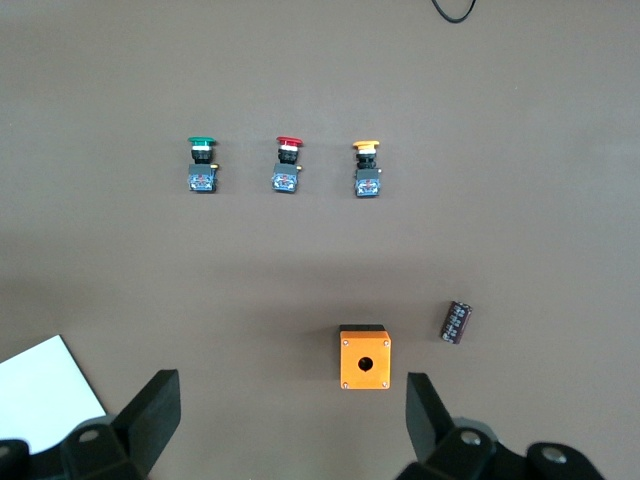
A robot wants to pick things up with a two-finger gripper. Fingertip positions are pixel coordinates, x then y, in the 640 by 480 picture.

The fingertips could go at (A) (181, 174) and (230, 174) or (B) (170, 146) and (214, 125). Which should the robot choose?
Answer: A

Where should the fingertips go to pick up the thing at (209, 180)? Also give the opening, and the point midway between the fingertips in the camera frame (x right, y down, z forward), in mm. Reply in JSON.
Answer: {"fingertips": [[187, 164], [225, 166]], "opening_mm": 57, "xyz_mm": [-176, -116, 586]}

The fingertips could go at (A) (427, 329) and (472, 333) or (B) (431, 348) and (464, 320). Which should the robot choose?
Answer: A

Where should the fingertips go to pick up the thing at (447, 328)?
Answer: [[437, 305], [475, 323]]

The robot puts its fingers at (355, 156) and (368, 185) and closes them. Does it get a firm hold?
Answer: No

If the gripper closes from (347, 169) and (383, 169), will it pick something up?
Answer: Yes

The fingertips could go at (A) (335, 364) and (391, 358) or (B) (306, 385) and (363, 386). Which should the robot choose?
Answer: A

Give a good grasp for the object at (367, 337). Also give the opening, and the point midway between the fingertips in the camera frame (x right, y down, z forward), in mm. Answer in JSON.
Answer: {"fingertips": [[334, 355], [392, 354]], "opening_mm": 90, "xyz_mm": [63, 176, 598]}

